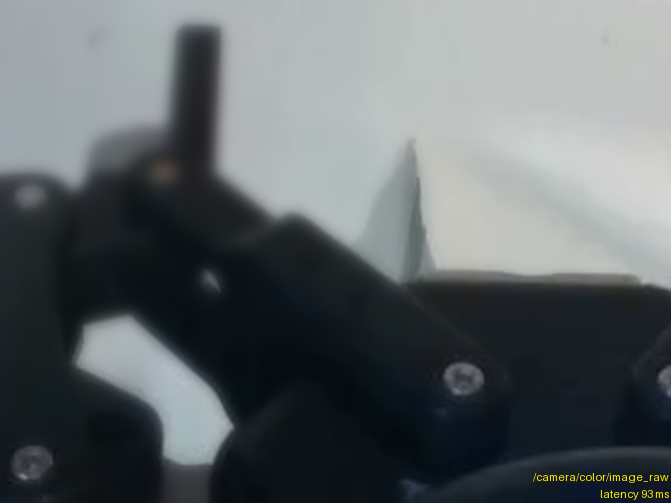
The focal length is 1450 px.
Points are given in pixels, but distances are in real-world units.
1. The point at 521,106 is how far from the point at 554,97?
It's about 0.6 in.
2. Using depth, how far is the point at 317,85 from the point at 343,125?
Around 1.1 in.
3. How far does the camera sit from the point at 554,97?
That's 26.9 in.
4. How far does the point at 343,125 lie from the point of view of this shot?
It's about 27.3 in away.
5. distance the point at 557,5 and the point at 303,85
Roughly 4.7 in.
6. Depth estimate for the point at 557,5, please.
It's roughly 25.4 in from the lens.
